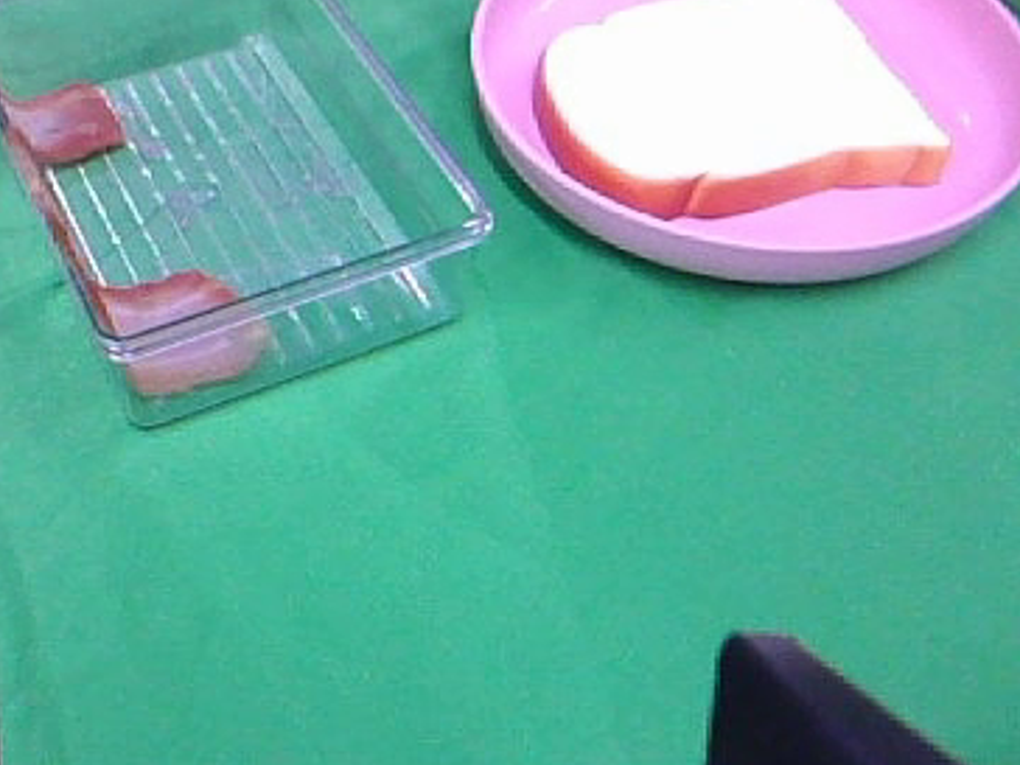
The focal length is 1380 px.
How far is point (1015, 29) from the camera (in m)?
0.529
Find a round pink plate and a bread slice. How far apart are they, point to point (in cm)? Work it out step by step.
Round pink plate: at (940, 29), depth ≈ 55.2 cm
Bread slice: at (738, 99), depth ≈ 51.0 cm
Gap across the image ≈ 9.8 cm
Depth gap = 55.2 − 51.0 = 4.2 cm
Straight-line distance = √(gap across the image² + depth gap²) = √(9.8² + 4.2²) = 10.7 cm
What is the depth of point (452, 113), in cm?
54.6
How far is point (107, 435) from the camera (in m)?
0.446
